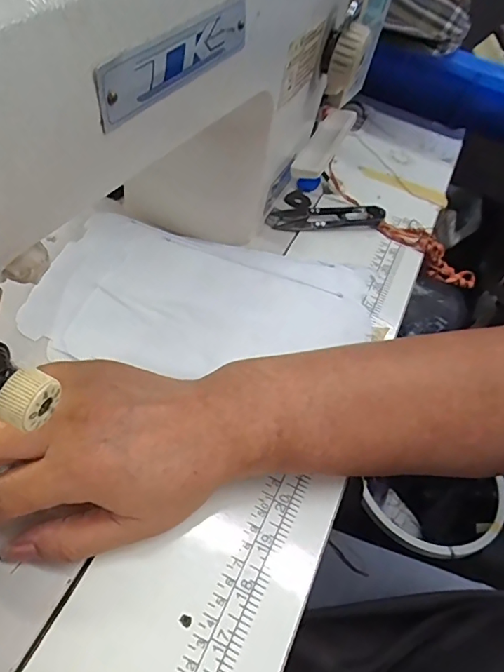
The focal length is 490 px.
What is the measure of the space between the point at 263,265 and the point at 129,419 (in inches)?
7.45

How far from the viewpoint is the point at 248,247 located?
40.8 centimetres

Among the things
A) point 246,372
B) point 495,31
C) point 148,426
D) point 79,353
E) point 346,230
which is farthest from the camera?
point 495,31

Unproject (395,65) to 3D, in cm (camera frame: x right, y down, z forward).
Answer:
(15.9, -30.0, 54.7)

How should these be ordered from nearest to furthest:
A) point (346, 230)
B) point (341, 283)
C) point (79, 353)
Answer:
point (79, 353), point (341, 283), point (346, 230)

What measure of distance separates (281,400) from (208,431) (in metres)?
0.042

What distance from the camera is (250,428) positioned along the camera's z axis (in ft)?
0.837

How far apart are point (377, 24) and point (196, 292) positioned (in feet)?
0.993

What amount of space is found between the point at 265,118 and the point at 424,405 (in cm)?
20.2

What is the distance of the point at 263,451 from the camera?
0.255 m

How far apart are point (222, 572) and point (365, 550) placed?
0.879 ft

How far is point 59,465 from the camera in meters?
0.221

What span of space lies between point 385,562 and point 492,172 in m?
0.531

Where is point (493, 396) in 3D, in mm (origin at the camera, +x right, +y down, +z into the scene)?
(136, 34, 277)

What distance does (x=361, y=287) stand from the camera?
0.396m

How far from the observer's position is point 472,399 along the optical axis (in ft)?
0.914

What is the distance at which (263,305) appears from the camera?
0.368 meters

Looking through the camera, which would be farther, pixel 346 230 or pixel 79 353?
pixel 346 230

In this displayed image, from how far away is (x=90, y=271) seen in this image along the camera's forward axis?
1.166ft

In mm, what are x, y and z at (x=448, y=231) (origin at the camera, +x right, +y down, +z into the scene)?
(377, -200, 949)

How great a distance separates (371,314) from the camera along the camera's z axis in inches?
15.10

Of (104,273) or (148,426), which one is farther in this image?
(104,273)

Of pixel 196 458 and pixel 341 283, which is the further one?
pixel 341 283
